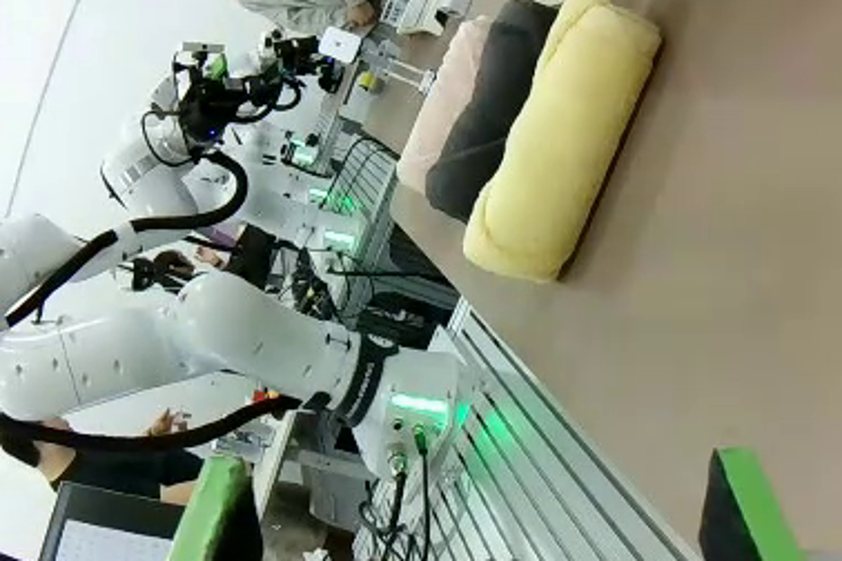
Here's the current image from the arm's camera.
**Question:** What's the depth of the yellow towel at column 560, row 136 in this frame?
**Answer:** Depth: 55.9 centimeters.

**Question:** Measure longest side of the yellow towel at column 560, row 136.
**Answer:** I'd put the yellow towel at column 560, row 136 at 20.7 centimeters.

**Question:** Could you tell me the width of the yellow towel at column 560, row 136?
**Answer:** I'd say 7.9 centimeters.

